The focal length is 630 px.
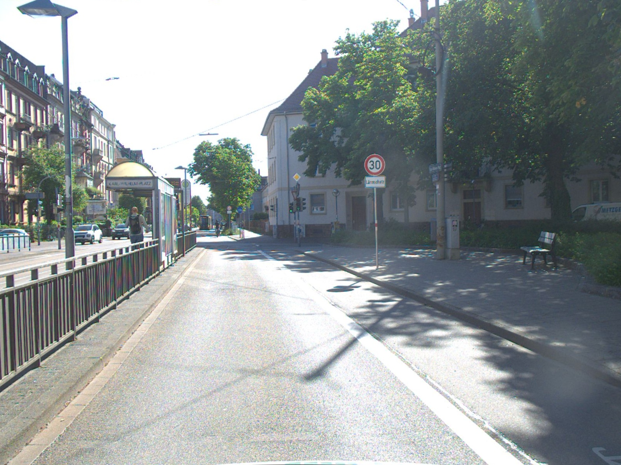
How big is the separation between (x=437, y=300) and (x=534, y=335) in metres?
3.48

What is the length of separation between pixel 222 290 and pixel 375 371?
7.81 meters

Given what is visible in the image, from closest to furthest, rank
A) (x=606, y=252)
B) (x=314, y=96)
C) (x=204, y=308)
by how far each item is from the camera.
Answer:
(x=204, y=308) → (x=606, y=252) → (x=314, y=96)

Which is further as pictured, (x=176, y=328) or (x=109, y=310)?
(x=109, y=310)

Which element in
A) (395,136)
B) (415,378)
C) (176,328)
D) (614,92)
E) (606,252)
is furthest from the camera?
(395,136)

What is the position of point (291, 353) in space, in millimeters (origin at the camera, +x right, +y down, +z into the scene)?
(-213, 1320, 7150)

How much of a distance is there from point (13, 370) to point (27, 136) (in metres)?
71.1

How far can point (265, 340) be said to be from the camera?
25.9ft

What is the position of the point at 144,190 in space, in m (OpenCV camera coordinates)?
(-4.83, -1.17, 18.13)

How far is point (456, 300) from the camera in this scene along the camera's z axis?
433 inches

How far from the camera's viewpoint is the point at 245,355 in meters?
7.11

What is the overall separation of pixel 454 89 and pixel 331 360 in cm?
1927

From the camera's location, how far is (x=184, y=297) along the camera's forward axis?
12554mm

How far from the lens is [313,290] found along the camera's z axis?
13741 mm

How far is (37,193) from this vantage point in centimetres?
5250

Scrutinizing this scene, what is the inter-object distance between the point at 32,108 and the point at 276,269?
61.9 m

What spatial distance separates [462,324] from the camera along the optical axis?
9.16 metres

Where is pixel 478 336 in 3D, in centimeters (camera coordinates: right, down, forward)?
(218, 128, 816)

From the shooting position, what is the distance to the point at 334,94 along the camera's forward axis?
43.6m

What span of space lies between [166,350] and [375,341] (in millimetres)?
2530

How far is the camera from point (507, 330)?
8468 millimetres

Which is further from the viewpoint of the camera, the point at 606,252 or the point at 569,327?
the point at 606,252

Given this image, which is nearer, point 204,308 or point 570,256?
point 204,308
